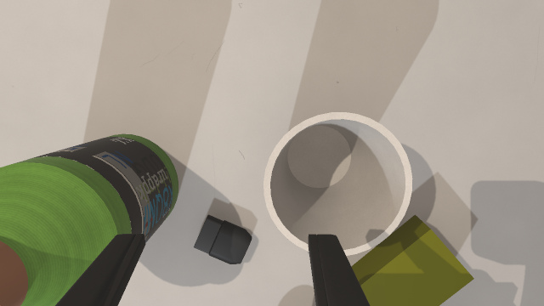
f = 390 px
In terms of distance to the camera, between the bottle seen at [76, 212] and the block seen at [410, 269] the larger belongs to the block.
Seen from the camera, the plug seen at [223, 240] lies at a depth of 0.242m.
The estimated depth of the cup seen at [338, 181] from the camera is 0.244m.
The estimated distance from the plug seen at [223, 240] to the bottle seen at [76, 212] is 0.112m.
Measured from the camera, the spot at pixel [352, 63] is 0.236m away.
